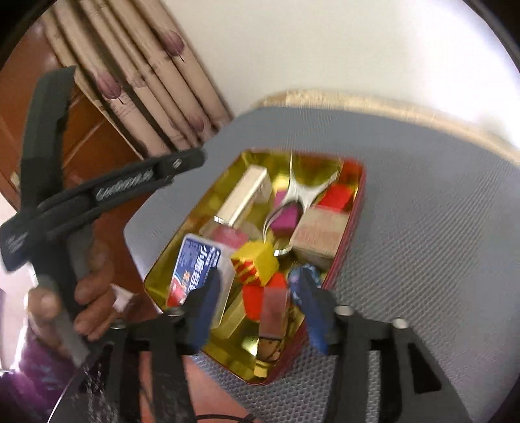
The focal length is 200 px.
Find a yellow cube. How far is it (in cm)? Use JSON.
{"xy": [255, 263], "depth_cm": 17.4}
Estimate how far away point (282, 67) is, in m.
0.445
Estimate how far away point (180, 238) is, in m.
0.235
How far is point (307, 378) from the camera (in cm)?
12.9
